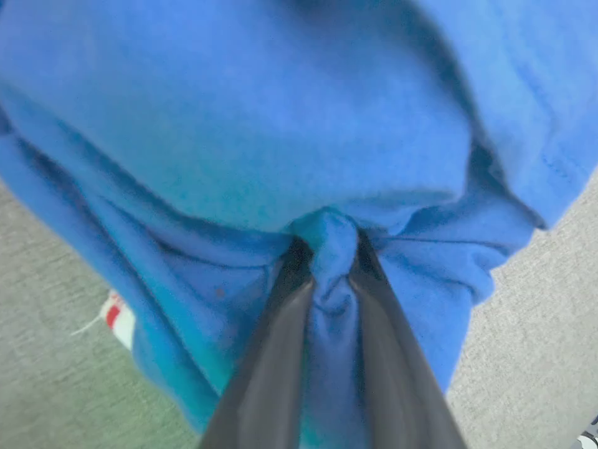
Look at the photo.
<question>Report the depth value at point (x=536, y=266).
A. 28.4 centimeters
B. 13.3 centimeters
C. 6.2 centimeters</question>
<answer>B. 13.3 centimeters</answer>
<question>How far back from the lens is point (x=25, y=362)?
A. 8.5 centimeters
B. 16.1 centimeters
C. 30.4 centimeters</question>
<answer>A. 8.5 centimeters</answer>
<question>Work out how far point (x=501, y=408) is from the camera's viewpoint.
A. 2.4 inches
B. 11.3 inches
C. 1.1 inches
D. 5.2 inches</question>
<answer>D. 5.2 inches</answer>
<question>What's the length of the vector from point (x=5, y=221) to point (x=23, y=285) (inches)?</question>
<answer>0.7 inches.</answer>
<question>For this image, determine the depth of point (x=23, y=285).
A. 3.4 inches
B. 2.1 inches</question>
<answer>A. 3.4 inches</answer>
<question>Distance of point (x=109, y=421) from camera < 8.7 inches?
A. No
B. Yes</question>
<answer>B. Yes</answer>
